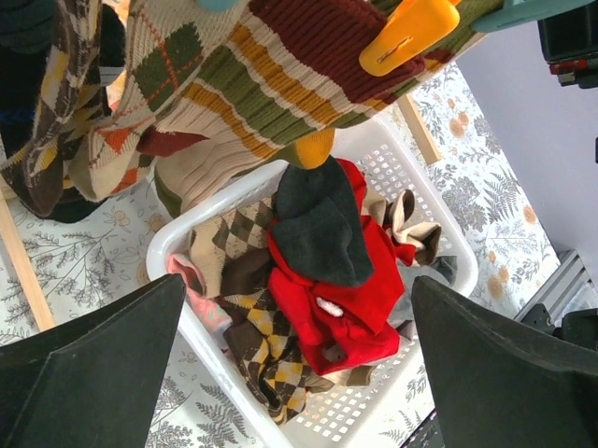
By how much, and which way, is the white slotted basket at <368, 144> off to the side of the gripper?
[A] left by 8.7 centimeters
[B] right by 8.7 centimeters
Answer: [B]
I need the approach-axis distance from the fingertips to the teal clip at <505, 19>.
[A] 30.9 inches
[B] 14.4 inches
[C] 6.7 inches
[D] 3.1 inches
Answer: [D]
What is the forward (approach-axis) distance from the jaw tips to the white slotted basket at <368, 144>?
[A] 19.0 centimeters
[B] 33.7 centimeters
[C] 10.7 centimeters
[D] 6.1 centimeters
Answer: [B]
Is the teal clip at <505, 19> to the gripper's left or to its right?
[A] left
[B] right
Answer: [B]
